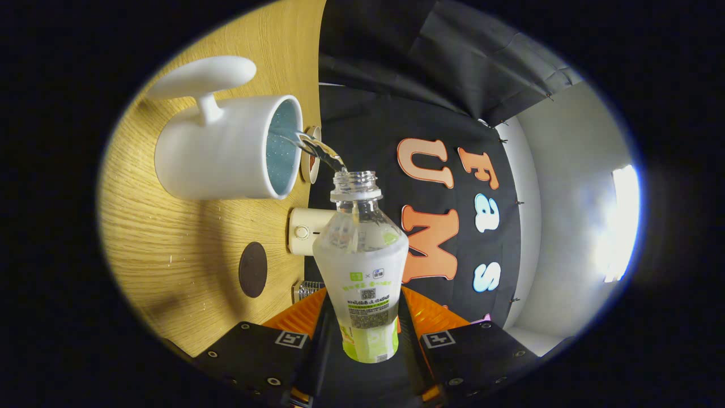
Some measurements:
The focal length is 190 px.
The Euclidean distance from the cup seen at <227, 149> to pixel <235, 203> measures 14.0 centimetres.
The Euclidean distance from the bottle seen at <363, 267> to the coaster seen at <252, 270> measures 19.8 centimetres.
The Euclidean distance from pixel <363, 270> to pixel <411, 344> measures 5.4 centimetres.
The Euclidean distance from pixel <400, 84> to pixel <308, 109> measures 74.4 centimetres.
The Euclidean distance from pixel <383, 185> to pixel <443, 284> measures 55.0 centimetres.
